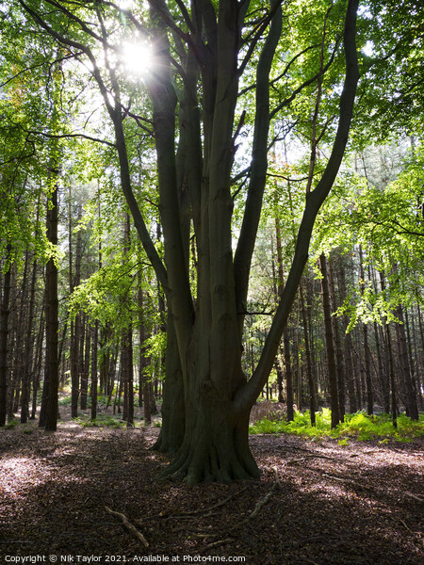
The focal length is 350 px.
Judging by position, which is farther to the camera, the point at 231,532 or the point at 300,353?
the point at 300,353

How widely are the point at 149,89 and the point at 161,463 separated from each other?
5.68m

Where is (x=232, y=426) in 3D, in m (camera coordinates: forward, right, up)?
(4.22, 0.24, -1.72)

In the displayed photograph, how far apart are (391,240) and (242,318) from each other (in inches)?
243

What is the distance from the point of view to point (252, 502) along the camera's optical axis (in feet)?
11.0

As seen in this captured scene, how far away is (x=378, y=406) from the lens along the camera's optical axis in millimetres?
29641

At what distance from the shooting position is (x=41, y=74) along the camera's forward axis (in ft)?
28.0

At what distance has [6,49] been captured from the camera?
7043 millimetres

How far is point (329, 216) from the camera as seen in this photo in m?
9.10

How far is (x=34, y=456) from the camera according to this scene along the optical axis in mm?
5445

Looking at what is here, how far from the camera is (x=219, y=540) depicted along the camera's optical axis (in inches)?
106

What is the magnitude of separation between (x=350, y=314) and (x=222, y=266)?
7.55 metres

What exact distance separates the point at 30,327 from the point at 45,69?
26.9 feet

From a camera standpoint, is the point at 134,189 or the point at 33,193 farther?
the point at 134,189

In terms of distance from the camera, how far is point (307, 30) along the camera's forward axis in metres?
6.53

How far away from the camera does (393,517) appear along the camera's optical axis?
3.12 metres

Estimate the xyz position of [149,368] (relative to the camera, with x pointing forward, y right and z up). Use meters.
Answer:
(10.58, -1.88, -2.58)

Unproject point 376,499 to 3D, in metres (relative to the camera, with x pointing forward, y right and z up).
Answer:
(3.57, 1.66, -2.19)

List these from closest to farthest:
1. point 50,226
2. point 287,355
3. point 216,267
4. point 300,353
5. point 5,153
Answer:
point 216,267, point 5,153, point 50,226, point 287,355, point 300,353

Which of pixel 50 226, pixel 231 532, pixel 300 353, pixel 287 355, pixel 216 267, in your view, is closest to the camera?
pixel 231 532

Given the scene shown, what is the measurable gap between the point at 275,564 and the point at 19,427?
10.8 meters

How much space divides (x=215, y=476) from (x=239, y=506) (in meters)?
0.74

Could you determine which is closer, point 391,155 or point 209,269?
point 209,269
